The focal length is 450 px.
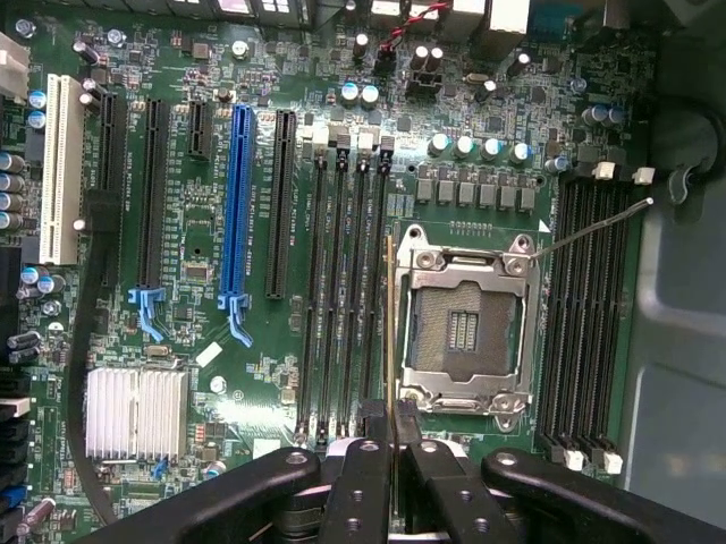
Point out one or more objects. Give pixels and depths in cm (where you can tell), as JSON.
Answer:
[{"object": "ram", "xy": [391, 329]}, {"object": "motherboard", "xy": [205, 261], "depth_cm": 22.1}]

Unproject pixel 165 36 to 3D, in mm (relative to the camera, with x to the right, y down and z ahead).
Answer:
(-95, -117, 214)

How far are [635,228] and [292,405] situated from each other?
20.0 centimetres

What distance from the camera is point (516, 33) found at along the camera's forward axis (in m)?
0.196

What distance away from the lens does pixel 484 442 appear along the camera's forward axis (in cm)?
23.3

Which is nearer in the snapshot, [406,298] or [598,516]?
[598,516]

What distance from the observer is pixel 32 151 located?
0.684ft

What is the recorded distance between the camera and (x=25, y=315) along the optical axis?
0.711 ft

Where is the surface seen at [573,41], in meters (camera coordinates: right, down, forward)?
(0.108, -0.121, 0.225)

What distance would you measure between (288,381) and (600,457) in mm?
160

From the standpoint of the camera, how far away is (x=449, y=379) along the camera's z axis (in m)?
0.225

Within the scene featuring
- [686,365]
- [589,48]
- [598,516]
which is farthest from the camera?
[589,48]

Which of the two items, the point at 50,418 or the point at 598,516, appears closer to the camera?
the point at 598,516

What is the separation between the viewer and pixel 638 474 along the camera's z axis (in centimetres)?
22.7

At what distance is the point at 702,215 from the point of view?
7.94 inches

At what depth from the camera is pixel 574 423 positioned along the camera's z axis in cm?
23.2

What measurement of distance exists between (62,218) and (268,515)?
7.02 inches

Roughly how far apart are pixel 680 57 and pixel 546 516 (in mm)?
231
